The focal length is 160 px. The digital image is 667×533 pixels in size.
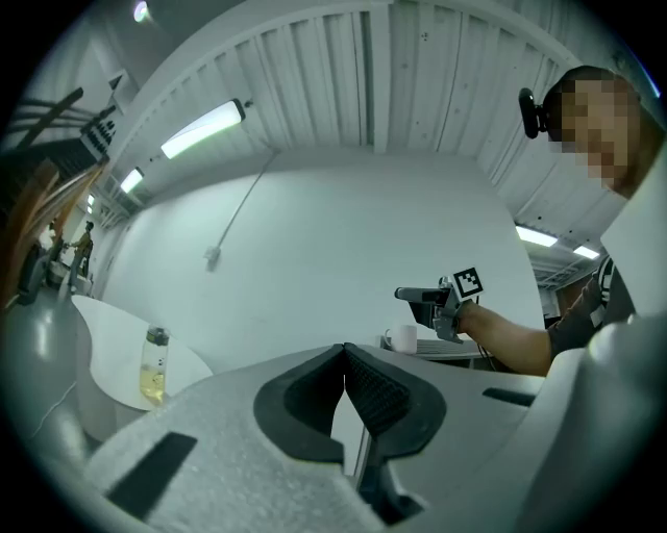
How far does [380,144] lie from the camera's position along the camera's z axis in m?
1.063

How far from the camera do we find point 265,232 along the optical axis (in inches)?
35.14

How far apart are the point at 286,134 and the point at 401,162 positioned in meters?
1.119

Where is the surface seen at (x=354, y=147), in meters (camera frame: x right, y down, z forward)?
(0.160, -1.070, 1.226)

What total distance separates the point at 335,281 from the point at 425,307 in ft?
1.424

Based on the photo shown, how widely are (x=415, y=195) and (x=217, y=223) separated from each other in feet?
4.631

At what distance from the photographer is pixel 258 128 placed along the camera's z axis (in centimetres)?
116.0

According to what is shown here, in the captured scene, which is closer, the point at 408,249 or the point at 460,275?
the point at 460,275

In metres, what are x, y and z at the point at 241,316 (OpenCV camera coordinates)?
(-0.471, 0.256, 0.685)

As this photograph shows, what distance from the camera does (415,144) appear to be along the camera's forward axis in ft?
3.751

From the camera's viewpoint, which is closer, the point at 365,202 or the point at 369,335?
the point at 369,335

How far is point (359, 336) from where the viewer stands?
597mm

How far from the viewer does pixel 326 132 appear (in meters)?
1.204

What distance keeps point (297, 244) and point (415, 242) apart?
612 mm

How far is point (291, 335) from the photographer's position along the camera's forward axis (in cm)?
62.7

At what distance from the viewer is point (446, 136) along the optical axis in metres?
0.988

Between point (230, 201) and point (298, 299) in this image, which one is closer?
point (298, 299)

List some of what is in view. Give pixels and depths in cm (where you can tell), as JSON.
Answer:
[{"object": "grey wooden shelf", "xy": [449, 351], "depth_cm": 43.0}, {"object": "white cup", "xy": [402, 338]}]
